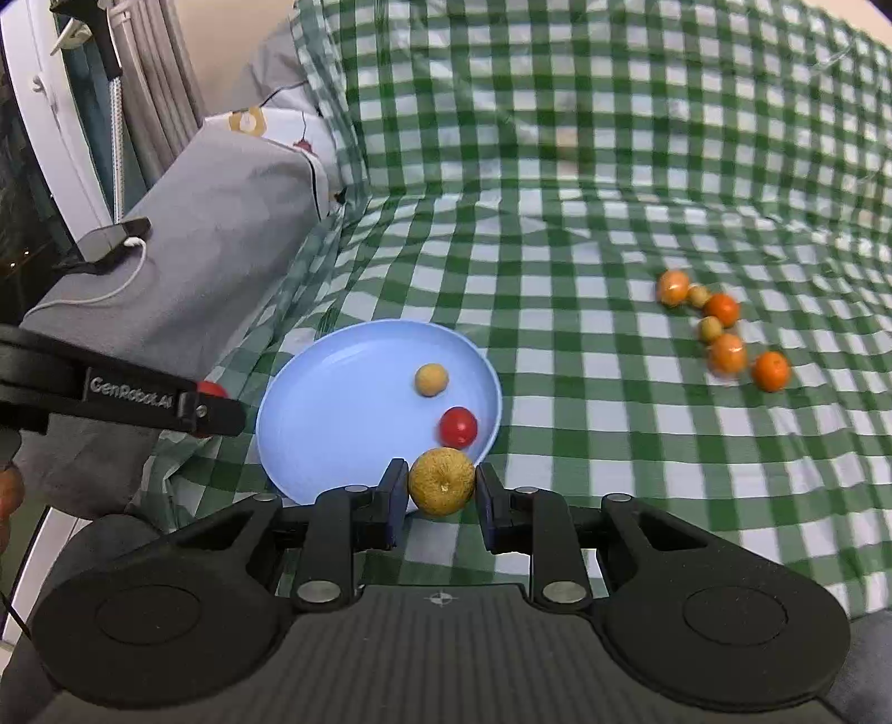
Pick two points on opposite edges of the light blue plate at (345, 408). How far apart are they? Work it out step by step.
Actual span ≈ 20.2 cm
Edges: (256, 431), (497, 375)
Apparent span = √((497 - 256)² + (431 - 375)²) = 247 px
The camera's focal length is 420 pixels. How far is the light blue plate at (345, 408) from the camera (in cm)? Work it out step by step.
Depth = focal length · actual span / apparent span = 420 · 20.2 / 247 = 34.3 cm
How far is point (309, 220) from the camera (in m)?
0.548
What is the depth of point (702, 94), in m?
0.441
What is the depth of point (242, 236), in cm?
41.9
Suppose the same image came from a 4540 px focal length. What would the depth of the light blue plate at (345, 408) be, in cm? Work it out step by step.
Depth = focal length · actual span / apparent span = 4540 · 20.2 / 247 = 371.3 cm
